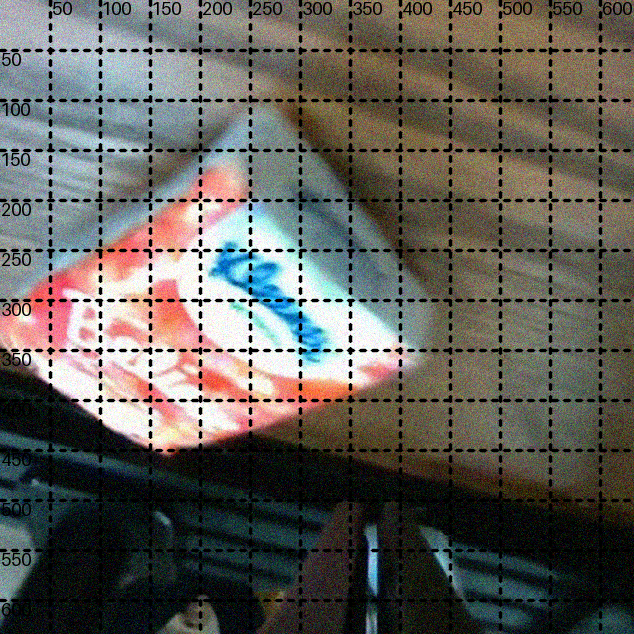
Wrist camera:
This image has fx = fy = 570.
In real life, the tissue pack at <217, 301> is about seven centimetres long.
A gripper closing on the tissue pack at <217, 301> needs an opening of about five centimetres.
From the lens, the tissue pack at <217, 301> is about nine centimetres away.
